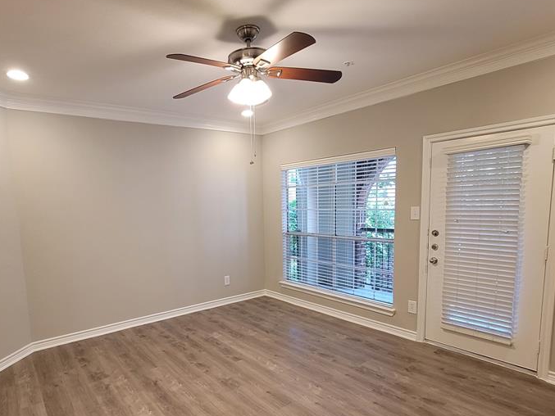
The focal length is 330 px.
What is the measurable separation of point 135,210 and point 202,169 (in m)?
1.07

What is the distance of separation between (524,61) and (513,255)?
4.89 ft

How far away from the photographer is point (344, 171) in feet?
13.7

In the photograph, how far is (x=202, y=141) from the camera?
4400 millimetres

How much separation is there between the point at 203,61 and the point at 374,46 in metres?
1.38

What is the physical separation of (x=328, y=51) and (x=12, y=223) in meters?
3.18

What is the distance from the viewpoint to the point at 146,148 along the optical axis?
12.7 ft

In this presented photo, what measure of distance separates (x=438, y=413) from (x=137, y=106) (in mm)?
3902

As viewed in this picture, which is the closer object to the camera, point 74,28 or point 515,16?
point 74,28

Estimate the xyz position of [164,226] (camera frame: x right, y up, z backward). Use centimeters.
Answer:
(-144, -24, -399)

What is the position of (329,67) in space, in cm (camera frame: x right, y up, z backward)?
(39, 115, -306)

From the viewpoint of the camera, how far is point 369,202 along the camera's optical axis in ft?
13.0

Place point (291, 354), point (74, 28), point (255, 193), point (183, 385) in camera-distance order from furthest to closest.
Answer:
point (255, 193) > point (291, 354) > point (183, 385) > point (74, 28)

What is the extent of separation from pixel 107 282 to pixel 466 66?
4036 millimetres

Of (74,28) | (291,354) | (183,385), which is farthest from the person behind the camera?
(291,354)

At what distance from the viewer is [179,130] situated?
13.7ft

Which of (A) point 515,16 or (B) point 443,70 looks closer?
(A) point 515,16

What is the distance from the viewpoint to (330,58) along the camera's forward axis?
9.46 ft

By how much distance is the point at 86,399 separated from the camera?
2209 millimetres

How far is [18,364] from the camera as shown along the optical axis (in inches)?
105

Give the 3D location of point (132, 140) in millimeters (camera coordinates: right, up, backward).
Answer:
(-1709, 766, -3759)

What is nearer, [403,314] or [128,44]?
[128,44]

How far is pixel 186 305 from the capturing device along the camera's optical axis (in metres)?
4.19
